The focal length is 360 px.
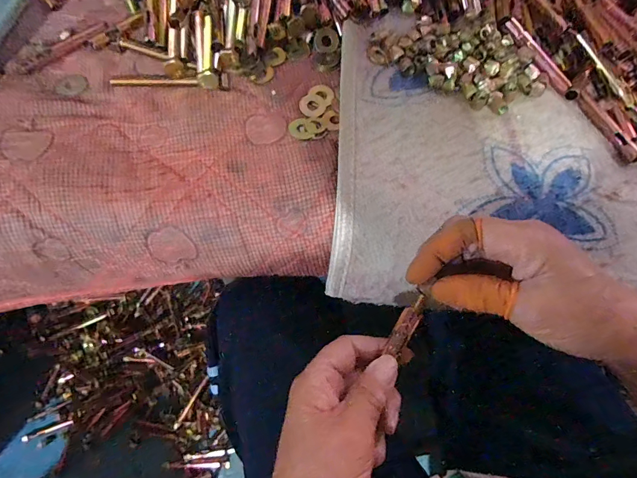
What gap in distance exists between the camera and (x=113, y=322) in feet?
2.172

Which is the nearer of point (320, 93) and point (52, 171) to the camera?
point (52, 171)

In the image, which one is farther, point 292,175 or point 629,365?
point 292,175

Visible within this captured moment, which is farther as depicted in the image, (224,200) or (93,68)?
(93,68)

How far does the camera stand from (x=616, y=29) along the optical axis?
0.336m

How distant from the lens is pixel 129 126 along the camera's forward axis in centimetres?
31.2

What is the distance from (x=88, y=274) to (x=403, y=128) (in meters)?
0.302

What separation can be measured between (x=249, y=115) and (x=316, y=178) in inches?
3.51

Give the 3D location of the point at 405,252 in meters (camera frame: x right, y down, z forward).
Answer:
(0.068, 0.011, 0.283)

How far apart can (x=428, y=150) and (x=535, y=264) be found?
14.2cm

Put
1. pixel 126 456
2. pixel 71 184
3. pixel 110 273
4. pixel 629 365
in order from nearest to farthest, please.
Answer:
pixel 629 365
pixel 71 184
pixel 110 273
pixel 126 456

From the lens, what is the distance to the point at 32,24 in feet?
1.100

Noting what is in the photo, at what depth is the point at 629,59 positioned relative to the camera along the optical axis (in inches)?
13.03

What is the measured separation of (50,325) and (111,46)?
0.522 m

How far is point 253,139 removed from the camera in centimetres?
31.4

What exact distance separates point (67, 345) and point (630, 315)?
2.528 ft

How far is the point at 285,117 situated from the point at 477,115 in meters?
0.173

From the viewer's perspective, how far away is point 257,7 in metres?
0.340

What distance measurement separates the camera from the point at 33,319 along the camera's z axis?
636mm

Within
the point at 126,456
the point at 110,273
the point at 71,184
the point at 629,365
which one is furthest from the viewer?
the point at 126,456

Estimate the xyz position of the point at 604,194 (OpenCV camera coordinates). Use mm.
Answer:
(236, -37, 301)

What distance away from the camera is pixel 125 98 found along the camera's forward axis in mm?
322

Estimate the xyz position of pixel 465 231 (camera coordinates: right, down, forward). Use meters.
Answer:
(0.087, -0.004, 0.216)
